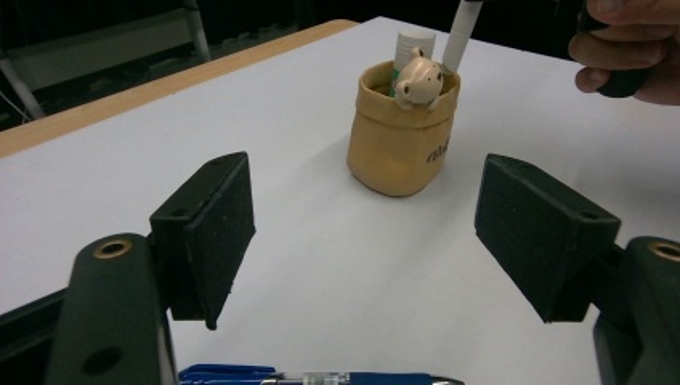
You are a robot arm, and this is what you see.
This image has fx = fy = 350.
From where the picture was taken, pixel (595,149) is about 12.5 inches away.
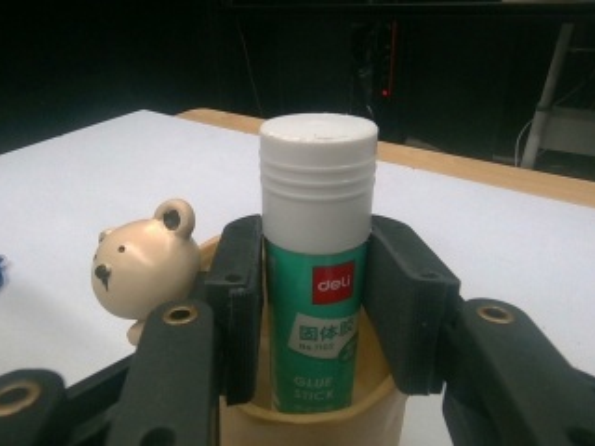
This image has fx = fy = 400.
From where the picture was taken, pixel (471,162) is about 16.4 inches away.
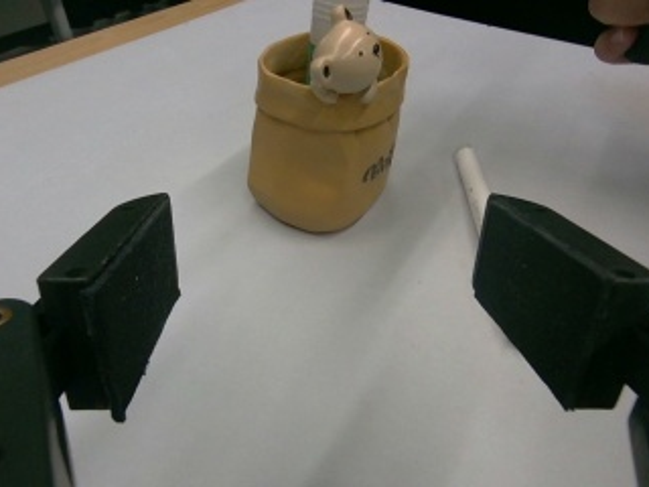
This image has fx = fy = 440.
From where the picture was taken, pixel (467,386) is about 7.1 inches away.
